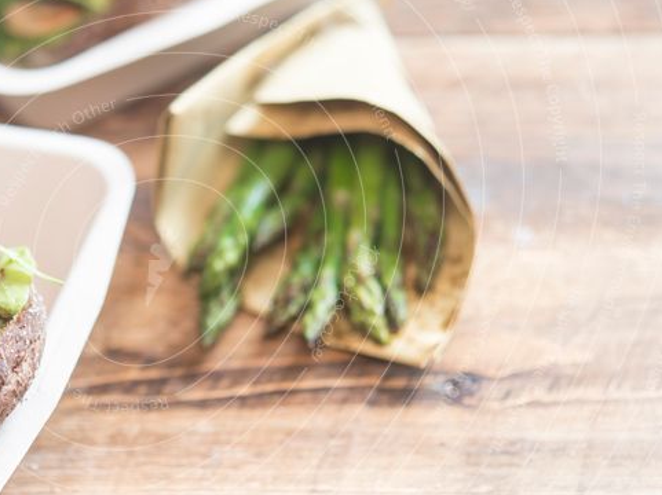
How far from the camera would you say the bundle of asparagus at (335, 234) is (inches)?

Looks like 24.6 inches.

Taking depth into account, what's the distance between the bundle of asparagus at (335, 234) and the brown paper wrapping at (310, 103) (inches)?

Around 2.1 inches, point to point.

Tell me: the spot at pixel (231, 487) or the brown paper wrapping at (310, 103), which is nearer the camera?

That's the spot at pixel (231, 487).

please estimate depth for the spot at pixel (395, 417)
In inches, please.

The camera is 22.5 inches from the spot at pixel (395, 417).

